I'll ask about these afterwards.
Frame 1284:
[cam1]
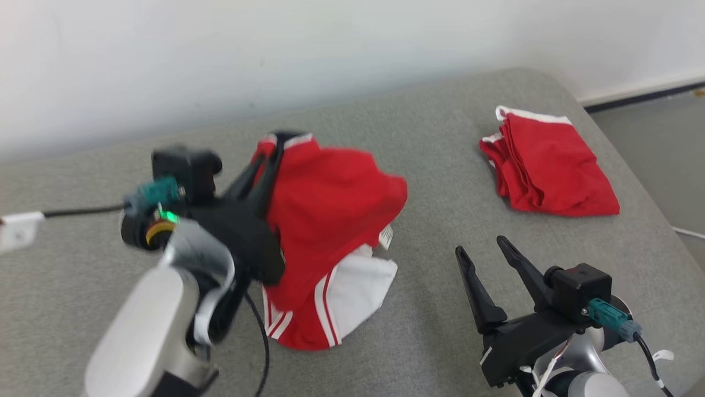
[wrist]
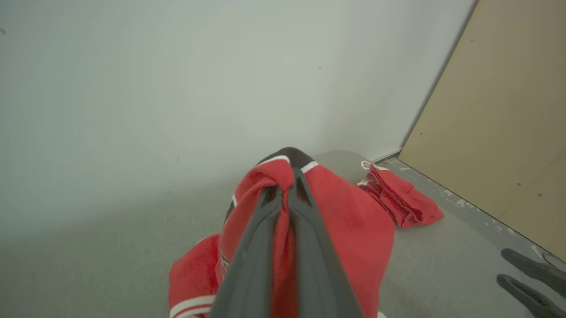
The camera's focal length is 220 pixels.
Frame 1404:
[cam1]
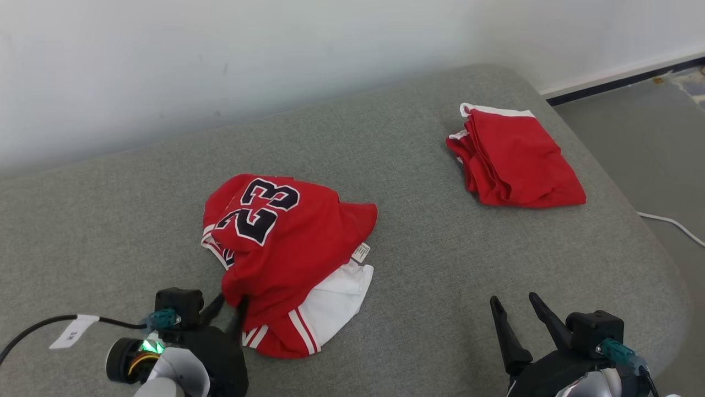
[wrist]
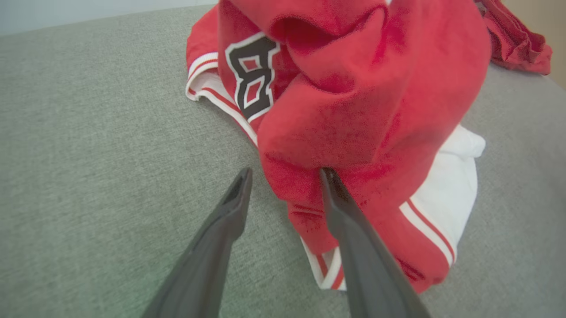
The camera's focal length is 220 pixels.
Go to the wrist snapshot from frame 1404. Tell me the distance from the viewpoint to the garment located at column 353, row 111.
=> Approximately 7.7 centimeters.
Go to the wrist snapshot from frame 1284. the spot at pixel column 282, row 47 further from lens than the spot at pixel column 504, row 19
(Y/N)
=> N.
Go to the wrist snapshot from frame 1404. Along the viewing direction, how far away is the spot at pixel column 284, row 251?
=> About 11.4 centimeters from the camera.
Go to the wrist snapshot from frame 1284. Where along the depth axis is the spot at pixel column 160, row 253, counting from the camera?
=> The depth is 26.2 centimeters.
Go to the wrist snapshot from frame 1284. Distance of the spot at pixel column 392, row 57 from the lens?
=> Approximately 75.6 centimeters.
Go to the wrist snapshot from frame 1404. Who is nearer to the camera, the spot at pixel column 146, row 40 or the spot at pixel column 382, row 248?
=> It's the spot at pixel column 382, row 248.
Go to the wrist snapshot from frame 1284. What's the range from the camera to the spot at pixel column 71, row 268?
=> 22.7 centimeters from the camera.
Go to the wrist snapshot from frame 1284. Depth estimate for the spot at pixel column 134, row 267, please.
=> Close to 24.3 centimeters.
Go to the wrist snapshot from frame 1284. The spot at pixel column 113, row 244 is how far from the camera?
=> Depth: 26.2 centimeters.
